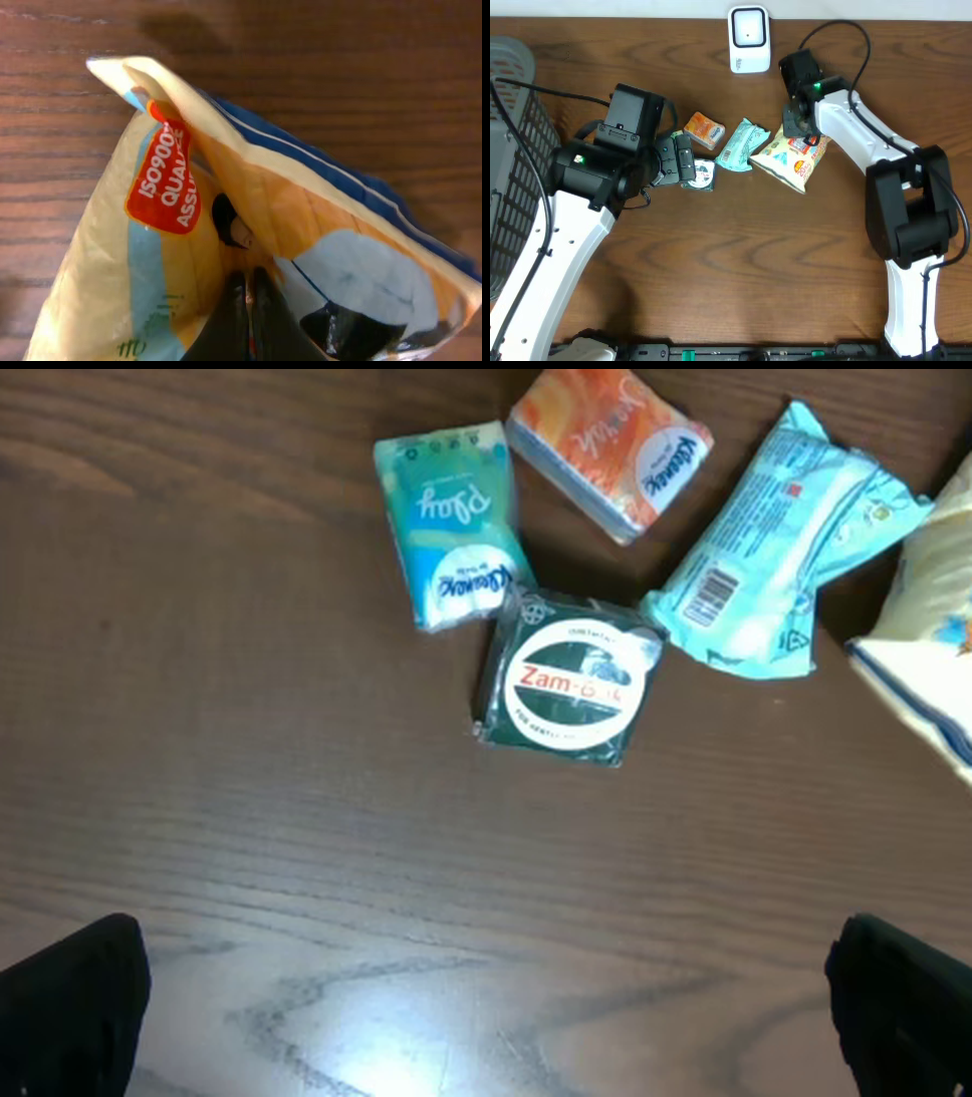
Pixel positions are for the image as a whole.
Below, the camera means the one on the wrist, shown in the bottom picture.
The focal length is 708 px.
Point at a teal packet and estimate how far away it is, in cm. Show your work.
Pixel: (773, 534)
Edge pixels: (705, 663), (862, 453)
Apparent span = sqrt((862 - 705)**2 + (663 - 453)**2) = 262 px
Actual span ~ 10.8 cm
Depth = focal length * actual span / apparent span = 708 * 10.8 / 262 = 29.2 cm
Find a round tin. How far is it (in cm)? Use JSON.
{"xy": [571, 689], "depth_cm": 27.7}
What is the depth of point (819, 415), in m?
0.33
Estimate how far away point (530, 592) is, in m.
0.27
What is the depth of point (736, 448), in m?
0.32
